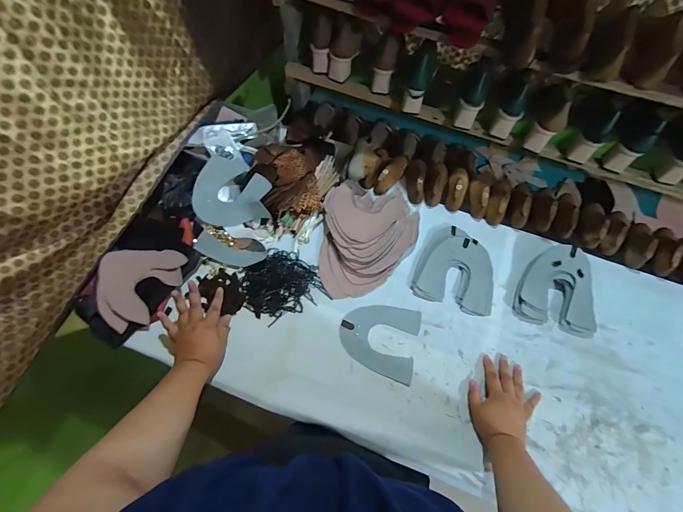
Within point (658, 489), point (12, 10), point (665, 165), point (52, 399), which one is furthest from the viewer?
point (52, 399)

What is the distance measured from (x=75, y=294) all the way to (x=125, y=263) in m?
0.114

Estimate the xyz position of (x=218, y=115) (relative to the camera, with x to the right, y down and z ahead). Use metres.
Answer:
(-0.334, -0.383, 0.870)

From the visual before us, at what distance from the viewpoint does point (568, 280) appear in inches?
27.91

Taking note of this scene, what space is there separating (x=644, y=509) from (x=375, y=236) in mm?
696

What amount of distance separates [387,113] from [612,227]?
757 mm

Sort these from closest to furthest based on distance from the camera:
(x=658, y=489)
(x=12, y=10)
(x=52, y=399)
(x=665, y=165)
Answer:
1. (x=12, y=10)
2. (x=658, y=489)
3. (x=665, y=165)
4. (x=52, y=399)

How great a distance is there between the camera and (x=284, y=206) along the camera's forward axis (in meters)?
0.749

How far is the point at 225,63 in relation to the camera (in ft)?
3.043

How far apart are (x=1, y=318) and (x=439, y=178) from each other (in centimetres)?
98.6

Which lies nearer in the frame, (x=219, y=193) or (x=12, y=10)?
(x=12, y=10)

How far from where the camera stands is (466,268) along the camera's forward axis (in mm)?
739

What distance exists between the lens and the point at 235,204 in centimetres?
75.7

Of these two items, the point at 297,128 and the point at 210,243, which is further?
the point at 297,128

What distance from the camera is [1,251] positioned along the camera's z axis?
57.6 centimetres

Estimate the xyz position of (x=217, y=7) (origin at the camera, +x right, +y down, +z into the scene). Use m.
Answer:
(-0.318, -0.636, 0.817)

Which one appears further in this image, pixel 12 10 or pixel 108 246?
pixel 108 246

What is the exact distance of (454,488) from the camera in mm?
557

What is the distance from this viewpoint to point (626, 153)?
719 millimetres

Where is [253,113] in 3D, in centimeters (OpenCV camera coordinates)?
(-23.7, -38.6, 86.3)

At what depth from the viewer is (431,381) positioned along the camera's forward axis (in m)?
0.640

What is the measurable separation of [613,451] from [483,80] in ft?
2.600

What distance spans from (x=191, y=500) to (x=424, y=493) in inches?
8.67
